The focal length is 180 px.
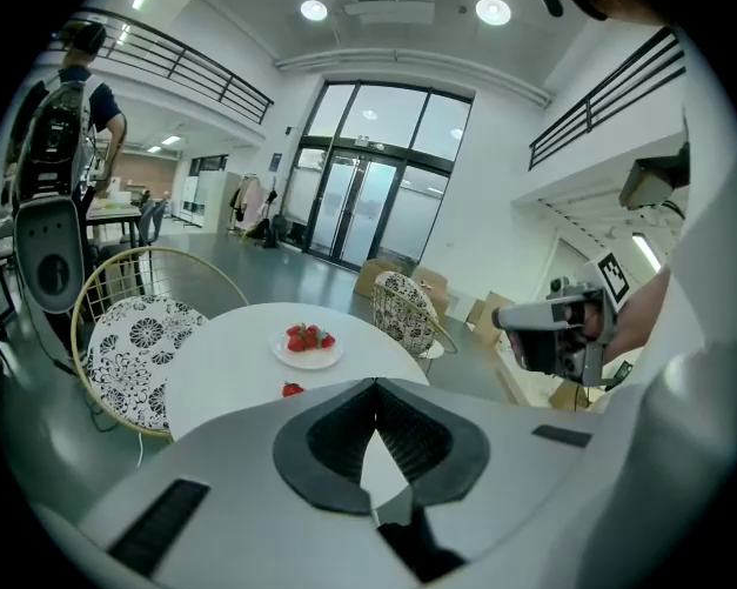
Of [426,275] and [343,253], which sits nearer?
[426,275]

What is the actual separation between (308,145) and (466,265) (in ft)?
14.315

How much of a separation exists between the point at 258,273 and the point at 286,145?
319.8 cm

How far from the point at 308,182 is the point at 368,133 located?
1.702m

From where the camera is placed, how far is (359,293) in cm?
272.2

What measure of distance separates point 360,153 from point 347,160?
0.312 metres

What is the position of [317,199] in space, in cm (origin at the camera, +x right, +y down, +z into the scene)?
(-111.7, -209.2, 355.1)

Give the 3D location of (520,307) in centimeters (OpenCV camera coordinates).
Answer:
(16.3, 1.4, 15.6)

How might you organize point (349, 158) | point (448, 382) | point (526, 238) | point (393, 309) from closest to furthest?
point (393, 309) → point (448, 382) → point (526, 238) → point (349, 158)

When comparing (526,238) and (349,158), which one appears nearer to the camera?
(526,238)

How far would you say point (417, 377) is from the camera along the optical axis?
36.7cm

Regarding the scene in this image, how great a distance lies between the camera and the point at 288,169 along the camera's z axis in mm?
3438

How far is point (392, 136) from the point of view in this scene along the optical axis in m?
2.902

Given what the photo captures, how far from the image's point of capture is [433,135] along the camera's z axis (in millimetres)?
2708

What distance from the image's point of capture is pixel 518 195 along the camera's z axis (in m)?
2.245

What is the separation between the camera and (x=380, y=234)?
11.552 feet

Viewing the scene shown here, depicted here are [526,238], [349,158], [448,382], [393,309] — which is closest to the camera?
[393,309]

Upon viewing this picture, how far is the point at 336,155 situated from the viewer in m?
3.246

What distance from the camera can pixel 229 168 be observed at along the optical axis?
3.561 meters

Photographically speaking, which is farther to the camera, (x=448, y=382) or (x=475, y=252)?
(x=475, y=252)

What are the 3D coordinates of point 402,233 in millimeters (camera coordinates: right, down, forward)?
(686, -1237, 3433)

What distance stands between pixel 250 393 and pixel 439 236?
3376 mm

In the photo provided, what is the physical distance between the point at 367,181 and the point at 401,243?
149.2cm
